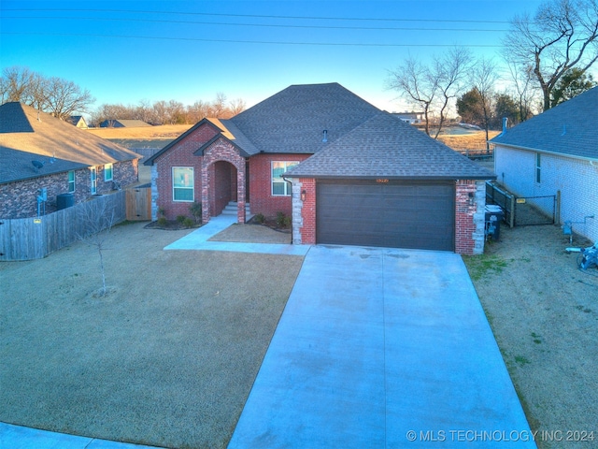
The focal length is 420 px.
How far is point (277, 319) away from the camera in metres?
9.68

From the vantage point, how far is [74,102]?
56.6 meters

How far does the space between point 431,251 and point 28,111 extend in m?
24.8

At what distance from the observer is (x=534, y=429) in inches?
246

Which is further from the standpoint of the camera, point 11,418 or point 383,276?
point 383,276

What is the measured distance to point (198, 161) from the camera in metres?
19.5

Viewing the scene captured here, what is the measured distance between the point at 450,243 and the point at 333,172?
452 centimetres

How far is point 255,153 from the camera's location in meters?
18.7

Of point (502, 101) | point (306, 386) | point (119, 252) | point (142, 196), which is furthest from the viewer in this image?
point (502, 101)

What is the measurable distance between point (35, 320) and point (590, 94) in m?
23.3

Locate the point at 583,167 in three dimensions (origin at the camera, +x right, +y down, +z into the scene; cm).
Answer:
(934, -186, 1390)

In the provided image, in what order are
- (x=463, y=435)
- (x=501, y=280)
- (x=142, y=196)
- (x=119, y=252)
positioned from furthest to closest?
1. (x=142, y=196)
2. (x=119, y=252)
3. (x=501, y=280)
4. (x=463, y=435)

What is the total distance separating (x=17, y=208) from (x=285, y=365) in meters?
15.8

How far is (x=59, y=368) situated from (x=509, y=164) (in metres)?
23.4

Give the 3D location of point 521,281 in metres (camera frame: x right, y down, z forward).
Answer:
(5.83, 1.48, 11.07)

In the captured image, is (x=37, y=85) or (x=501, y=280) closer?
(x=501, y=280)

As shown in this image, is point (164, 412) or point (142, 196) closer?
point (164, 412)

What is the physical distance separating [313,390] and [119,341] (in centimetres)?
438

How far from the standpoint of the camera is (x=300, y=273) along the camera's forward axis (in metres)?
12.2

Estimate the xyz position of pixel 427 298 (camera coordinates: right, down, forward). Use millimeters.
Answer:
(3182, 1840, 10484)

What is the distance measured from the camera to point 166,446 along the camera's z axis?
20.0 feet

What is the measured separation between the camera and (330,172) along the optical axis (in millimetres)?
14391

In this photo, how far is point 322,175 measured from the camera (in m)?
14.3
